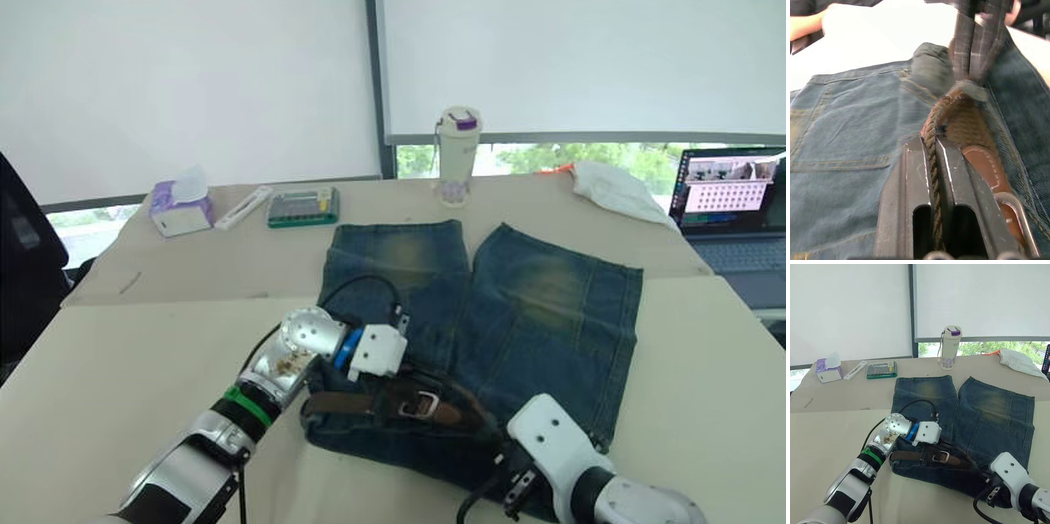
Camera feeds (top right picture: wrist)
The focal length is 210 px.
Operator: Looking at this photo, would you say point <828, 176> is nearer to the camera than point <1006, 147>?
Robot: No
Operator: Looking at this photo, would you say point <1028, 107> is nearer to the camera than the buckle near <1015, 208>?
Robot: No
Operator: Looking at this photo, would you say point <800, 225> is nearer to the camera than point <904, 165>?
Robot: No
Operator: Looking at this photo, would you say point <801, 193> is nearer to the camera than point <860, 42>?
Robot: Yes
